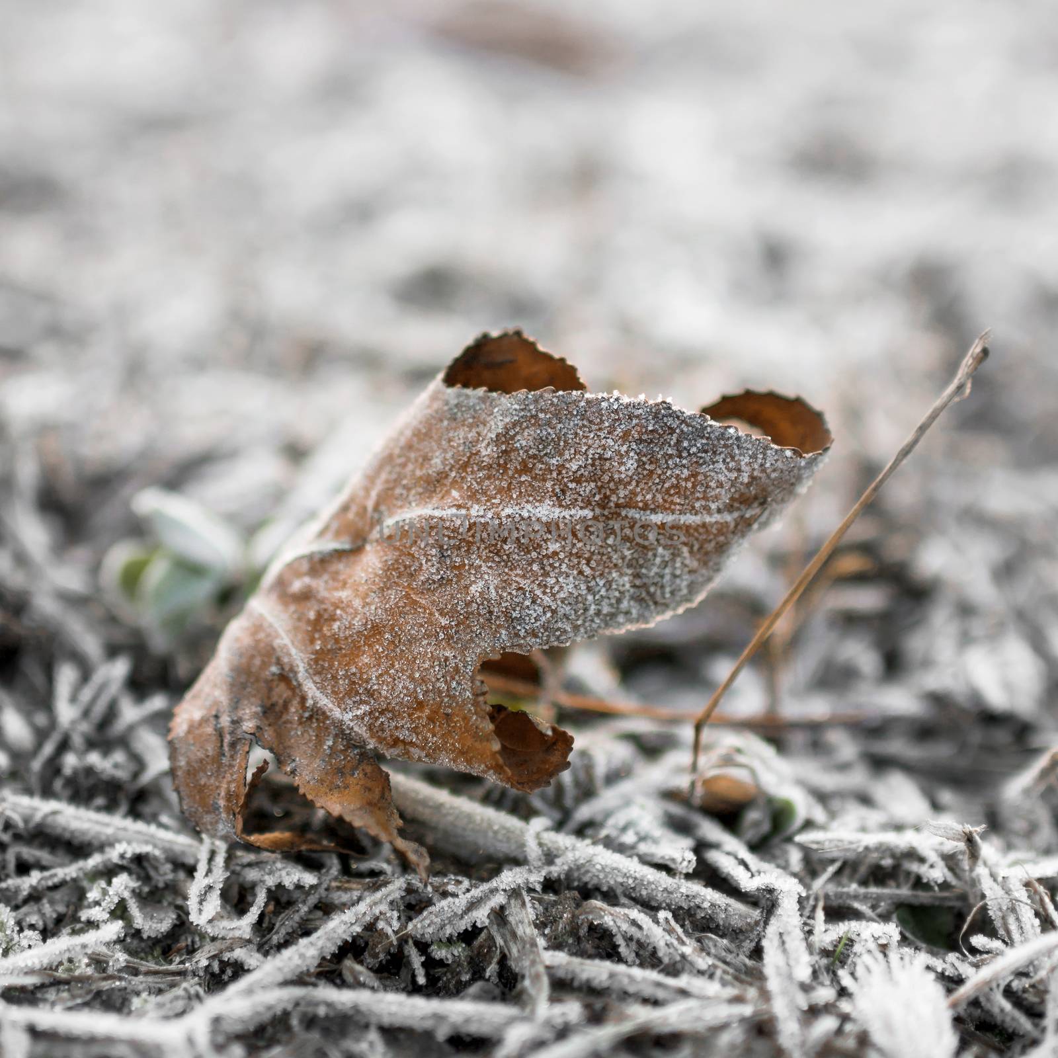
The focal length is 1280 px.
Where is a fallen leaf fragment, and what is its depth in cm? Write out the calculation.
Position in the image: (476, 580)
Edges: (180, 791), (777, 395)
Apparent size = √((777 - 180)² + (791 - 395)²) = 716 px
Real size ≈ 5.5 cm
Depth = focal length · real size / apparent size = 1280 · 5.5 / 716 = 9.8 cm
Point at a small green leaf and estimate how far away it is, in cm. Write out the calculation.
Position in the image: (192, 531)
Edges: (137, 494), (241, 565)
Apparent size = √((241 - 137)² + (565 - 494)²) = 126 px
Real size ≈ 1.2 cm
Depth = focal length · real size / apparent size = 1280 · 1.2 / 126 = 12.2 cm
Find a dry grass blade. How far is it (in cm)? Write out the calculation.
Position in the image: (840, 531)
Edges: (691, 770), (986, 331)
Apparent size = √((986 - 691)² + (770 - 331)²) = 529 px
Real size ≈ 4.1 cm
Depth = focal length · real size / apparent size = 1280 · 4.1 / 529 = 9.9 cm
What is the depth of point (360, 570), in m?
0.10
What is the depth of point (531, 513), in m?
0.10
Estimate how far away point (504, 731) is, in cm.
9.8
